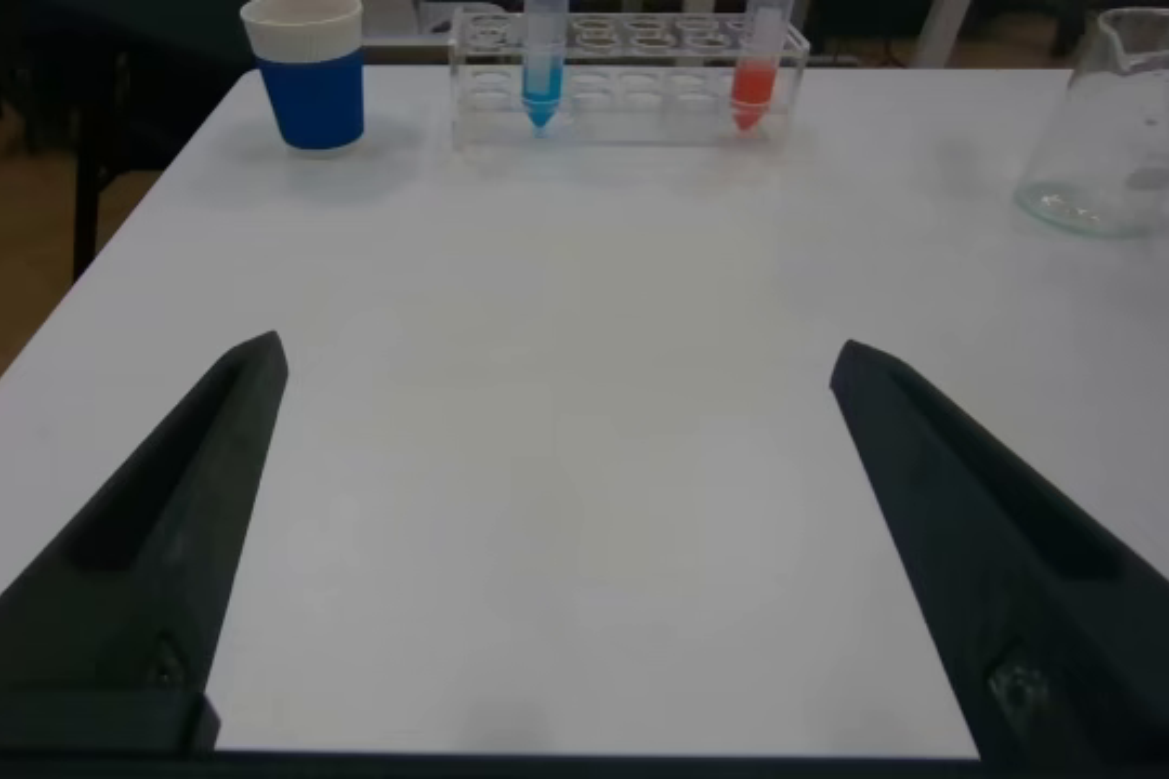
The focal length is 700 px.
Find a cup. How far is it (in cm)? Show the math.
Pixel: (301, 78)
Endpoints: (264, 78), (359, 76)
Apparent span = √((359 - 264)² + (78 - 76)²) = 95 px
Real span ≈ 6.2 cm
Distance = focal length × real span / apparent span = 700 × 6.2 / 95 = 45.7 cm
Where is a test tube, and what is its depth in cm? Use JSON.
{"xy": [542, 85], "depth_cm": 47.5}
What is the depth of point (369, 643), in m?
0.23
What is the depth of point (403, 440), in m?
0.30
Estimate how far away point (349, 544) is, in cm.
26.3
